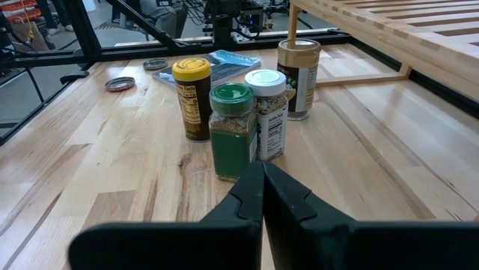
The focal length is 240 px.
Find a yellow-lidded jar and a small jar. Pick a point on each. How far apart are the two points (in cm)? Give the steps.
Yellow-lidded jar: pixel (191, 68), depth ~ 29.3 cm
Small jar: pixel (232, 96), depth ~ 23.1 cm
Gap in the image plane ~ 6.6 cm
Depth gap = 29.3 - 23.1 = 6.2 cm
Total distance = sqrt(gap in the image plane**2 + depth gap**2) = sqrt(6.6**2 + 6.2**2) = 9.1 cm
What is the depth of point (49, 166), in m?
0.32
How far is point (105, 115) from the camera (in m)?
0.42
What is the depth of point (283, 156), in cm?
31.6
